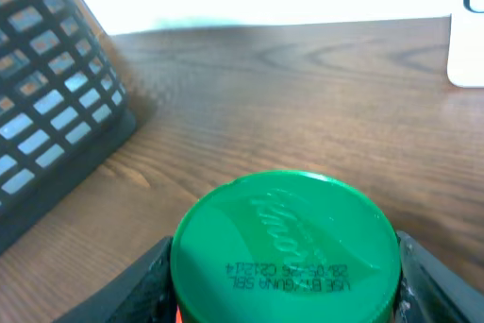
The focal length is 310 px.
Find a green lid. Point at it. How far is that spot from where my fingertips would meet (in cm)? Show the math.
Where the fingertips would meet: at (278, 264), depth ≈ 9.5 cm
Green lid: at (285, 252), depth ≈ 8.1 cm
Ahead = object depth - fingertip depth = 8.1 - 9.5 = -1.4 cm
Right of the fingertips ≈ 0.2 cm
Down from the fingertips ≈ -0.8 cm
Total distance = √(ahead² + right² + down²) = √((-1.4)² + 0.2² + (-0.8)²) = 1.6 cm
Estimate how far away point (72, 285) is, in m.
0.265
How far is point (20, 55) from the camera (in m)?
0.274
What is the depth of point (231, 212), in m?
0.091
